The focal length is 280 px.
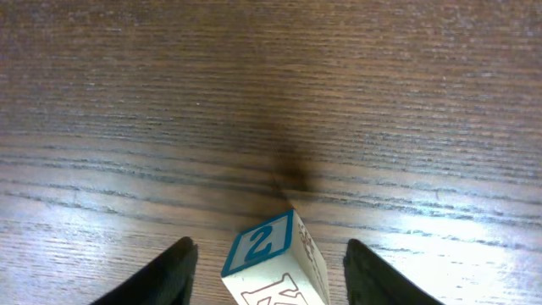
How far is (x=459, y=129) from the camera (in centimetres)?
10.3

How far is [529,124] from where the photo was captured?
10.0cm

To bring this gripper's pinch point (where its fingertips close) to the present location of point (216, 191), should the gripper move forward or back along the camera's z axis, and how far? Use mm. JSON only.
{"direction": "forward", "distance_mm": 26}

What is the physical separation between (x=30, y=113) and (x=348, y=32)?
0.138m

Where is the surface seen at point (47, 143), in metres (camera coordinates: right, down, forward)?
(-0.100, -0.004, 0.123)

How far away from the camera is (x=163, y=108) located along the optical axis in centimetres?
11.3

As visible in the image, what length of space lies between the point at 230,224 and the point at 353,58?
3.39 inches

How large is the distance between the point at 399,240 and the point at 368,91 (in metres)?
0.065

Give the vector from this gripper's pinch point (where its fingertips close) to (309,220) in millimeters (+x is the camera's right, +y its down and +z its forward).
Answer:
(18, -5, 25)

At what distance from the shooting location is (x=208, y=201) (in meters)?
0.122

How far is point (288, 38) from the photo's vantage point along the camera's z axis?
10.1cm

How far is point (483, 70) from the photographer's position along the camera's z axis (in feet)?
0.319

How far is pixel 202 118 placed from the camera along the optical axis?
0.113m

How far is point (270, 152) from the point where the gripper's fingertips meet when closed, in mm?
39

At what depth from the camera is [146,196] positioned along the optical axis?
0.410 ft

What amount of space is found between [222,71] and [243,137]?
1.07 inches

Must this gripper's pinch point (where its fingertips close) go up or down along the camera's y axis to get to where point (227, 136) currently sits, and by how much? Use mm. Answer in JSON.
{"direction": "up", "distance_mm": 41}

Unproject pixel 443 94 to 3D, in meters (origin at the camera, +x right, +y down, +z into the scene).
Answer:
(0.065, -0.021, 0.101)

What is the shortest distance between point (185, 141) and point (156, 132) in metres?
0.013

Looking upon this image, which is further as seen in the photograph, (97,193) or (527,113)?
(97,193)

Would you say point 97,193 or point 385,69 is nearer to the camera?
point 385,69

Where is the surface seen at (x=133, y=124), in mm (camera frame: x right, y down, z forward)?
(-58, -12, 116)

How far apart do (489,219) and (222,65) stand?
12.4cm

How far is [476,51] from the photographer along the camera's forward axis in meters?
0.096
